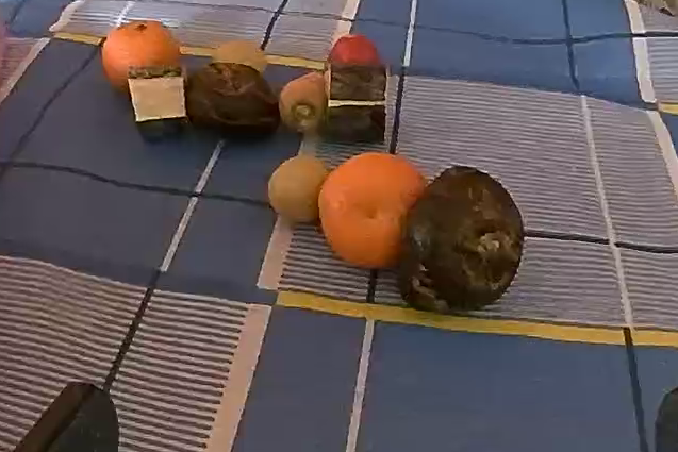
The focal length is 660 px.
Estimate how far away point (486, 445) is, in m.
0.187
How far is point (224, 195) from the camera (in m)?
0.265
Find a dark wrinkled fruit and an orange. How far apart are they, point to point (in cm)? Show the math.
Dark wrinkled fruit: at (461, 249), depth ≈ 20.6 cm
Orange: at (366, 196), depth ≈ 22.3 cm
Difference in the image plane ≈ 3.5 cm
Depth difference = 22.3 − 20.6 = 1.7 cm
Straight-line distance = √(difference in the image plane² + depth difference²) = √(3.5² + 1.7²) = 3.9 cm
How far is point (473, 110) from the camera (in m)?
0.318
